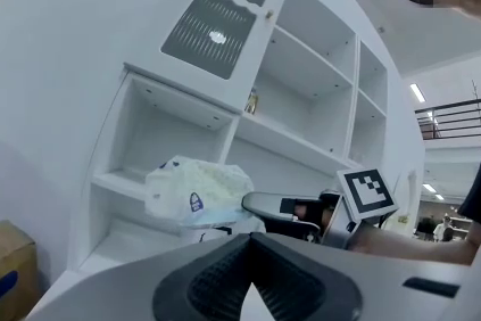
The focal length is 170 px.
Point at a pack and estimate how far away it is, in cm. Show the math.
Pixel: (196, 190)
Edges: (191, 226), (202, 161)
Span in the image = sqrt((202 - 191)^2 + (226 - 161)^2) = 66 px
Physical span: about 8.5 cm
Distance = focal length * physical span / span in the image = 170 * 8.5 / 66 = 21.9 cm
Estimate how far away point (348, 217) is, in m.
0.162
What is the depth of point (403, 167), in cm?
114.7
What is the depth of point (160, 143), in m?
0.556
